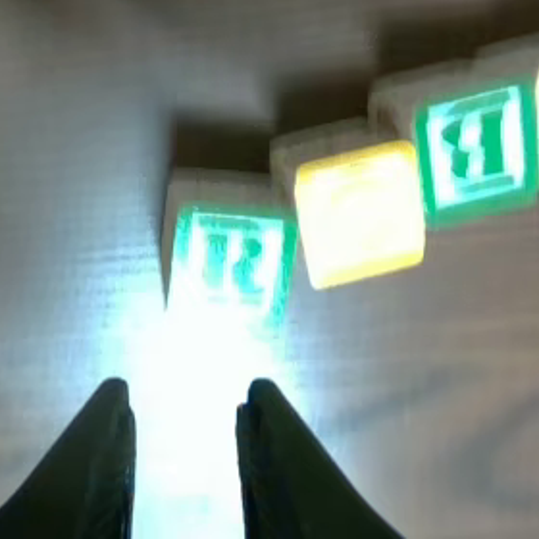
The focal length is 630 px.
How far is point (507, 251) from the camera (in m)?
0.190
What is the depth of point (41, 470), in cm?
6.6
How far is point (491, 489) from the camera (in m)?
0.217
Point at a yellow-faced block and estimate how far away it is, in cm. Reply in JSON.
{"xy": [359, 185], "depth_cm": 14.7}
